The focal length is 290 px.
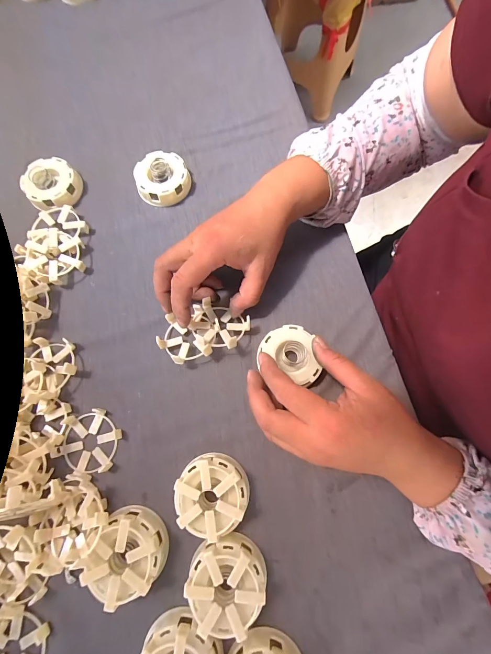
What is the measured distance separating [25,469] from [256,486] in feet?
0.69

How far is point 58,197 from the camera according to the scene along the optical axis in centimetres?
35.8

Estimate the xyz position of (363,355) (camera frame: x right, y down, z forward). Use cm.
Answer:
(12.4, 3.0, 30.8)

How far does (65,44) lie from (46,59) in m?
0.04

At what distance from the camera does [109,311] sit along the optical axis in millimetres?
329

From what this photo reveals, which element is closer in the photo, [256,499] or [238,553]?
[238,553]

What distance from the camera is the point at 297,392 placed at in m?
0.24

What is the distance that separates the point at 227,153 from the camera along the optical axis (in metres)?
0.39

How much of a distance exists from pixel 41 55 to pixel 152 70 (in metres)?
0.20

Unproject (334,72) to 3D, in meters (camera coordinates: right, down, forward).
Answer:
(0.353, -1.006, 1.164)

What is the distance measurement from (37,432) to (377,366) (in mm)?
349

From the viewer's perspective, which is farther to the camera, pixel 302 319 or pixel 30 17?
pixel 30 17

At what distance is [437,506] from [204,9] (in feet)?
2.40

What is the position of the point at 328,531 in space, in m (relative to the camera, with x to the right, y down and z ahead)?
(0.076, 0.188, 0.269)

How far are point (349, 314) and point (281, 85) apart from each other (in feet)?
1.11

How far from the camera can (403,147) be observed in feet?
1.02

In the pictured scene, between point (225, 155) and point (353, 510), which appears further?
point (225, 155)

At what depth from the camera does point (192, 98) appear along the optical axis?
15.84 inches

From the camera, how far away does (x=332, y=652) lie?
24.5 cm

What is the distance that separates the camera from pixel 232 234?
0.26 meters

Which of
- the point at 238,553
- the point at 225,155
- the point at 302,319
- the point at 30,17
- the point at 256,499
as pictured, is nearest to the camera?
the point at 238,553

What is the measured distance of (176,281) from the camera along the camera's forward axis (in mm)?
267

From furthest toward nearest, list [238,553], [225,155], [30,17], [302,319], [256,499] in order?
[30,17], [225,155], [302,319], [256,499], [238,553]
